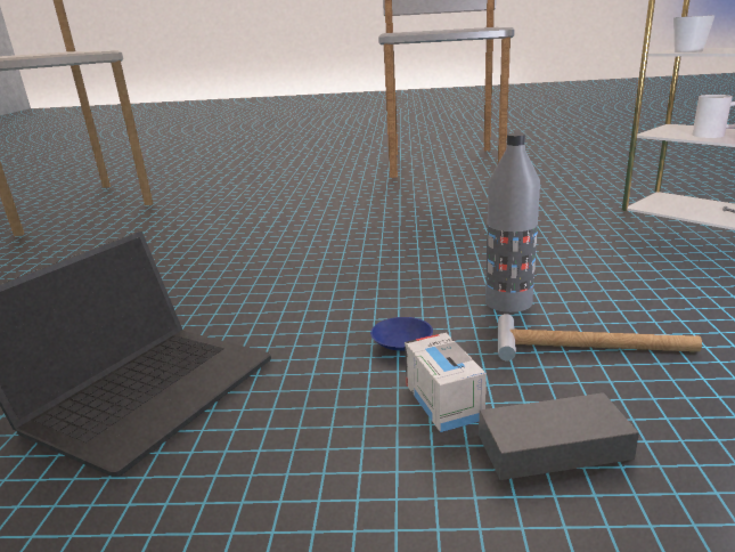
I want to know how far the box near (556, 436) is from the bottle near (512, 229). 17 inches
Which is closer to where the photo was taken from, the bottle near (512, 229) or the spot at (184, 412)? the spot at (184, 412)
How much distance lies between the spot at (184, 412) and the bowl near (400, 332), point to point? 15 inches
